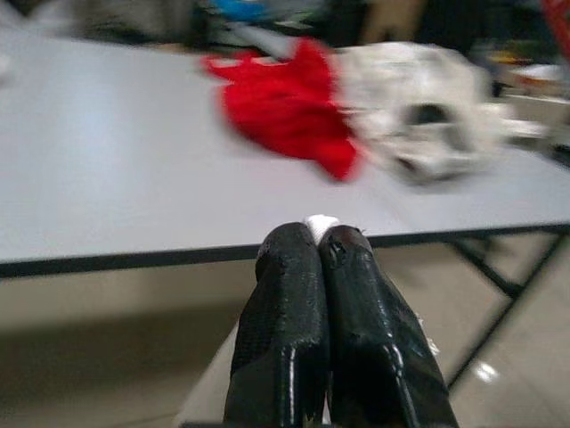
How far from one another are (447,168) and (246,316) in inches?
18.81

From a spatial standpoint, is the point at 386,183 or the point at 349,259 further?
the point at 386,183

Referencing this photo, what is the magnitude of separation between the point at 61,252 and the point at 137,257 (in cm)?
5.3

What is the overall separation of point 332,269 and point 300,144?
1.292 feet

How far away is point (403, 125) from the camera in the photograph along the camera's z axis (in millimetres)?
499

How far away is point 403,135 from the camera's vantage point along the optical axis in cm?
48.5

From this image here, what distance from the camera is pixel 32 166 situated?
0.361 meters

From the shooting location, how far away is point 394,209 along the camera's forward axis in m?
0.403

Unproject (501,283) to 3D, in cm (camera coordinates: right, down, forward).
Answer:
(42.6, 13.9, 72.5)

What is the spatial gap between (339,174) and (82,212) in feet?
0.894

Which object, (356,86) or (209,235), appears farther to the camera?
(356,86)

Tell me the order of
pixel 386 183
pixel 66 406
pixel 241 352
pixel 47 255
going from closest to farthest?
pixel 241 352
pixel 47 255
pixel 386 183
pixel 66 406

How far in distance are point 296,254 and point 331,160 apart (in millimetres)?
379

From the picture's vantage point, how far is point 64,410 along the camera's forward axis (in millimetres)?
820

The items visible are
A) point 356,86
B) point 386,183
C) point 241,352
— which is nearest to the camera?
point 241,352

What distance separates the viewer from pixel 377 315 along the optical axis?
0.200 feet

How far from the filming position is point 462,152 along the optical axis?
50.9 cm

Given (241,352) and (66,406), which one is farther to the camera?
(66,406)

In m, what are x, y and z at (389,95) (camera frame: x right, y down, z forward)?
(0.154, -0.180, 0.553)

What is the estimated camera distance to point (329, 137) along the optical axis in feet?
1.551

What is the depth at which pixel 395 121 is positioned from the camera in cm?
50.8

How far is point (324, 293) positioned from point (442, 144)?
1.593 ft

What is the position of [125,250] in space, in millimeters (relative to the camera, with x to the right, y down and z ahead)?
(-127, 28, 283)
